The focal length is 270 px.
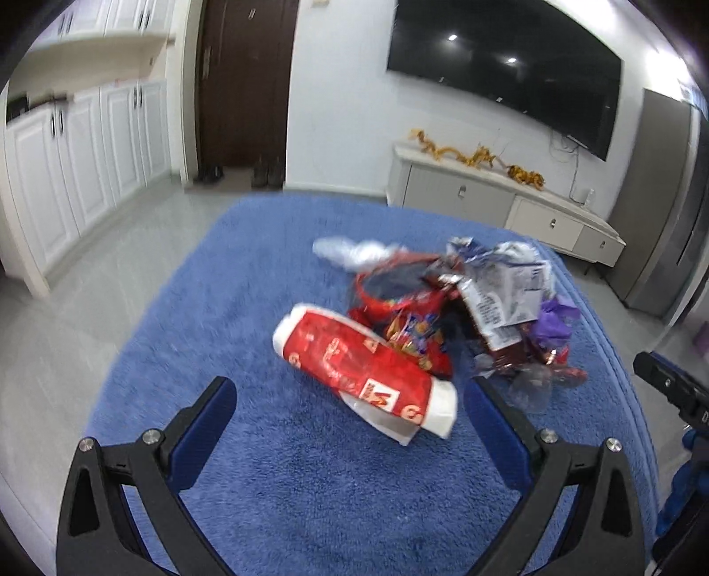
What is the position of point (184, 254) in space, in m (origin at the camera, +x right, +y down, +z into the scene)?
(-0.771, -0.203, 1.082)

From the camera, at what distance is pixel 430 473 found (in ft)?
0.480

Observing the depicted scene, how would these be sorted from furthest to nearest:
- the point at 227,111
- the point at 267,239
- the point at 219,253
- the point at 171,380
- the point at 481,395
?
the point at 227,111 → the point at 267,239 → the point at 219,253 → the point at 171,380 → the point at 481,395

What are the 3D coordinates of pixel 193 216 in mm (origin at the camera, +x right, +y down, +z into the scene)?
(-911, -479, 1344)

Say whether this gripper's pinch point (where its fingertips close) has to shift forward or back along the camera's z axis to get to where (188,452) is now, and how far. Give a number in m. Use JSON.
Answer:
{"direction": "back", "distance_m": 0.067}

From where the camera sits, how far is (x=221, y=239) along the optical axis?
0.320m

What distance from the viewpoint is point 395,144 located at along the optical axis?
1296 mm

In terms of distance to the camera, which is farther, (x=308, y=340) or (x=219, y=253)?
(x=219, y=253)

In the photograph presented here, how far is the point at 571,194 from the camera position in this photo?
4.319 feet

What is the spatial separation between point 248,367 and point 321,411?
0.217ft

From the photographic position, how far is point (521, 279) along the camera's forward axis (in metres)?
0.181

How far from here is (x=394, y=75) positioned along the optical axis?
3.371 ft

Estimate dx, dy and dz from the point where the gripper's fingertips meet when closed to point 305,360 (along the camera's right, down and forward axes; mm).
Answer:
(-28, 4, 39)

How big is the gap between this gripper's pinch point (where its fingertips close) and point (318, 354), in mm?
43

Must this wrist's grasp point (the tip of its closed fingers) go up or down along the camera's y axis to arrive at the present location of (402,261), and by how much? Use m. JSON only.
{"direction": "up", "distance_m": 0.067}

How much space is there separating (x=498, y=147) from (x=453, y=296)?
1545 millimetres

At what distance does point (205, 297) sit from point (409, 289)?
19.2 cm

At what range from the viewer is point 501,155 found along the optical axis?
1254 millimetres

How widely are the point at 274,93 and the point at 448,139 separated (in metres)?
1.315

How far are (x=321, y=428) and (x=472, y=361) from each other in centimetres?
14.2

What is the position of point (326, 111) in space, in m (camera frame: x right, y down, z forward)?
(-0.126, -0.994, 1.193)

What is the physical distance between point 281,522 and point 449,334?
0.207 meters

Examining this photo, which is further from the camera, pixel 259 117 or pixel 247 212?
pixel 259 117

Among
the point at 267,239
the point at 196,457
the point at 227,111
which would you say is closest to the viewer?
the point at 196,457

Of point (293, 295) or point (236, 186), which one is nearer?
point (293, 295)

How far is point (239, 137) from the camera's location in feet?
5.814

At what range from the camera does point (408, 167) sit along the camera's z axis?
1106 millimetres
